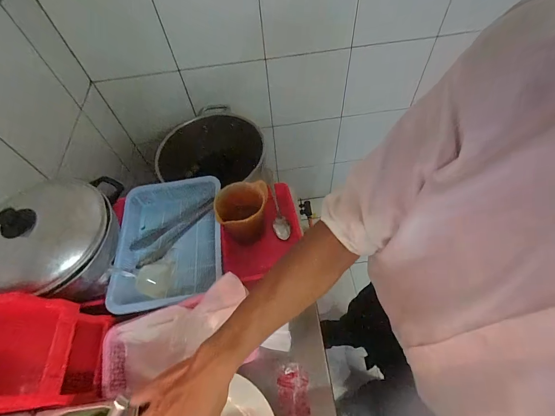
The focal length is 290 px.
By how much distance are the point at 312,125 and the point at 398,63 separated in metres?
0.403

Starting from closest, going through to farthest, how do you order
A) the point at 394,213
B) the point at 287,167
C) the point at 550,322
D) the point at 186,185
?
the point at 550,322, the point at 394,213, the point at 186,185, the point at 287,167

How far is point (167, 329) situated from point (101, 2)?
0.950 meters

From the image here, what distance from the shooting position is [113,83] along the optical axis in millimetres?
1002

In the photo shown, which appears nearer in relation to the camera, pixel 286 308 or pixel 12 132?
pixel 286 308

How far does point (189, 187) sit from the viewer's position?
71.7cm

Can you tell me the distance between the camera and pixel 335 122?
4.209ft

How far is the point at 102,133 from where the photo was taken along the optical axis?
1.088 metres

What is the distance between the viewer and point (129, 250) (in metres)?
0.645

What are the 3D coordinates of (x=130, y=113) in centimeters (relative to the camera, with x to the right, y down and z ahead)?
(-56.0, -35.9, 109.8)

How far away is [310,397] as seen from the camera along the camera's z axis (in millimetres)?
500

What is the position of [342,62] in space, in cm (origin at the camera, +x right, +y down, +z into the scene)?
(24.7, -55.4, 109.9)

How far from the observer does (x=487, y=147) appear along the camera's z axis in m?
0.207

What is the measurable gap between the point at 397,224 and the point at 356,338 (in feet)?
3.425

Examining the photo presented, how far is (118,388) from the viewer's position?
1.648 feet

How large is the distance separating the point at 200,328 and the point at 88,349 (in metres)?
0.238

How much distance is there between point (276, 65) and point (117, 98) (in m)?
0.595

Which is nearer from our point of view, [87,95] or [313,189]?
[87,95]

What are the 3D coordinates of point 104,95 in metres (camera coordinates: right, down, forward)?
(-0.617, -0.402, 1.030)

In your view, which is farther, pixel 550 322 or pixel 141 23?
pixel 141 23

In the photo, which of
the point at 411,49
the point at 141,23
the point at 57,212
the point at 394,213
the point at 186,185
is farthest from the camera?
the point at 411,49

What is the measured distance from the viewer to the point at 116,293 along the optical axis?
0.561 meters

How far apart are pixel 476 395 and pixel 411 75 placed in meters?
1.224
